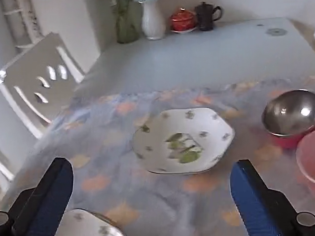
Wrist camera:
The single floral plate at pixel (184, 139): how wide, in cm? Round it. Somewhere near 20 cm.
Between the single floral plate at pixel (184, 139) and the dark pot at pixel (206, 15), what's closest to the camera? Looks like the single floral plate.
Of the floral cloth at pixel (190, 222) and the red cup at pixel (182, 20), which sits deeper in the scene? The red cup, by depth.
